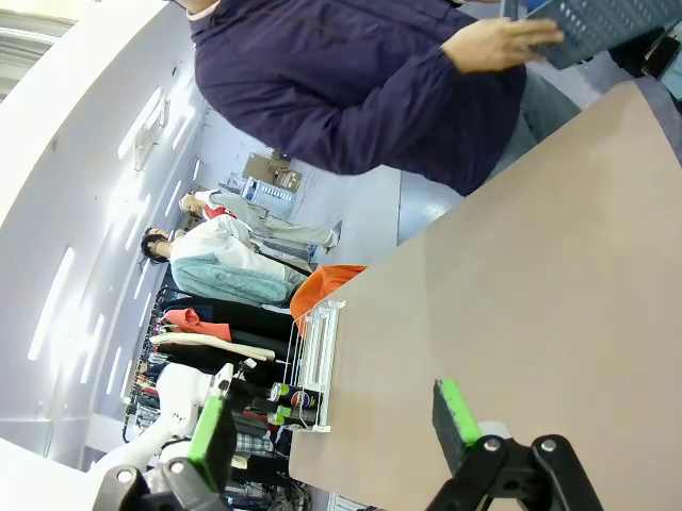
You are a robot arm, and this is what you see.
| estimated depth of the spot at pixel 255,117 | 602 mm |
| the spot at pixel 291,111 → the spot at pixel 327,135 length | 75 mm |
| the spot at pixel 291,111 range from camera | 587 mm |
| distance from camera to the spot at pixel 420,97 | 513 mm |
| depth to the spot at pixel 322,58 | 560 mm |
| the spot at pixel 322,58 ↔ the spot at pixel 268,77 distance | 93 mm |
